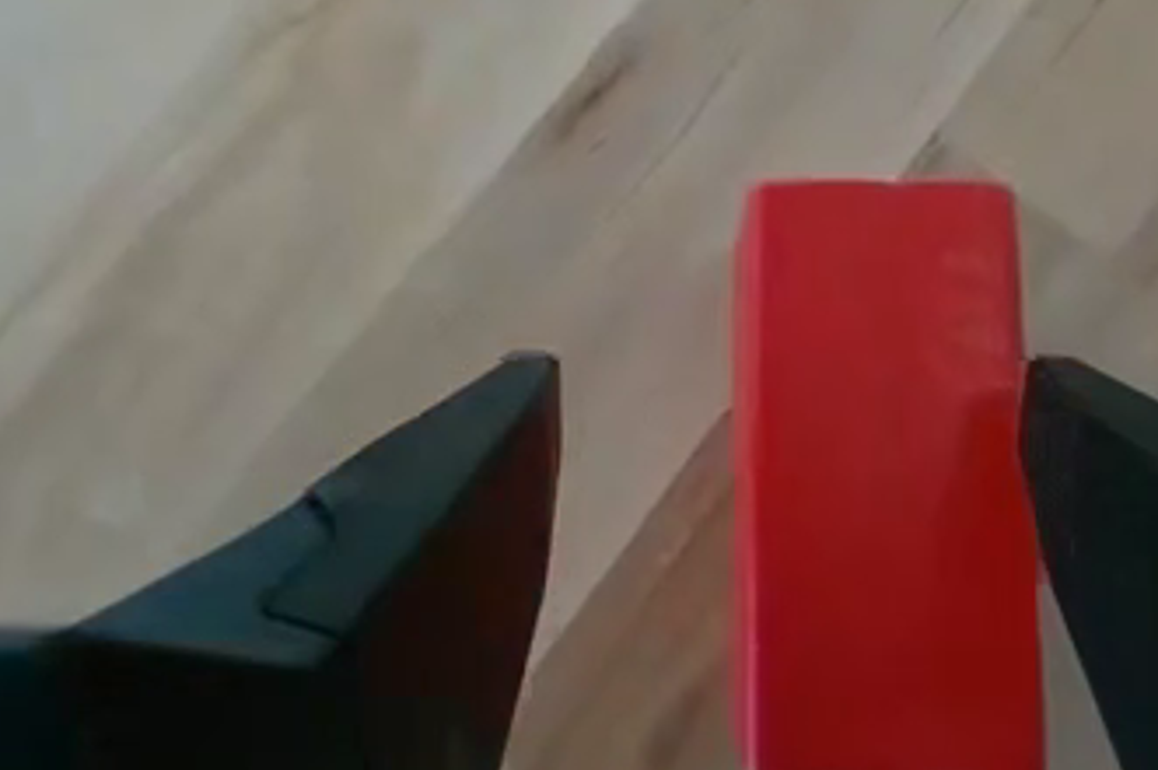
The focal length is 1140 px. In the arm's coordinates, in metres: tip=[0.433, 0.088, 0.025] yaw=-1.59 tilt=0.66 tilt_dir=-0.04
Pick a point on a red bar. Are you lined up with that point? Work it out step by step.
Red bar: pixel (883, 467)
Going straight down, the gripper lands at: (806, 423)
Offset right in the picture: about 0.007 m
Offset up in the picture: about -0.005 m
Picture right, in the arm's axes = (cos(yaw), sin(yaw)) = (cos(-1.59), sin(-1.59)) = (-0.019, -1.000)
Picture up, in the arm's axes = (-sin(yaw), cos(yaw)) = (1.000, -0.019)
Move = offset right * picture right + offset up * picture up = 0.007 * (-0.019, -1.000) + (-0.005) * (1.000, -0.019) = (-0.005, -0.007) m
New position = tip + move = (0.433, 0.088) + (-0.005, -0.007) = (0.428, 0.081) m
Length of the move = sqrt((-0.005)^2 + (-0.007)^2) = 0.009 m
Lined up (within 0.02 m)? 0.009 < 0.02, so yes
